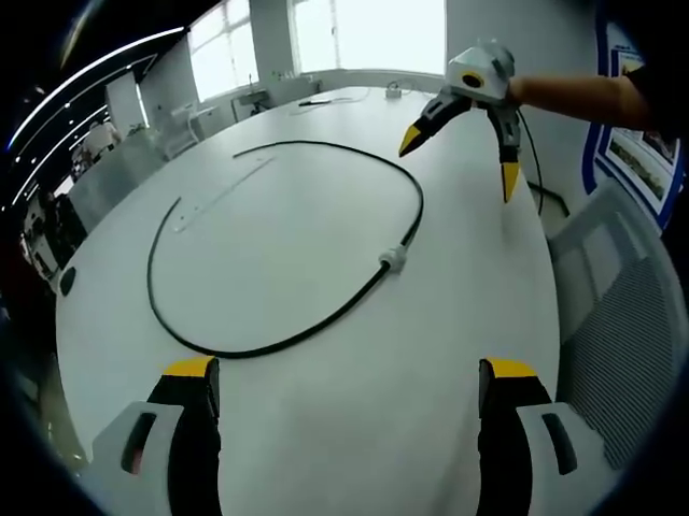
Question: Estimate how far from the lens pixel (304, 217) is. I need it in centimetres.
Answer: Depth: 31.5cm.

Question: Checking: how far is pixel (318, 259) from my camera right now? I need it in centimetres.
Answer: Pixel (318, 259) sits about 26.1cm away.

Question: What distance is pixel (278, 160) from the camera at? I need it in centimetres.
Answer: That's 46.9cm.

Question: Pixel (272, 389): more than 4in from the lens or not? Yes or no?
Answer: yes

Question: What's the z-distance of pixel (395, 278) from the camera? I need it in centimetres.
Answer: 23.6cm.

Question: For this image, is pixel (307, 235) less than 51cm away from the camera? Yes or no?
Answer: yes

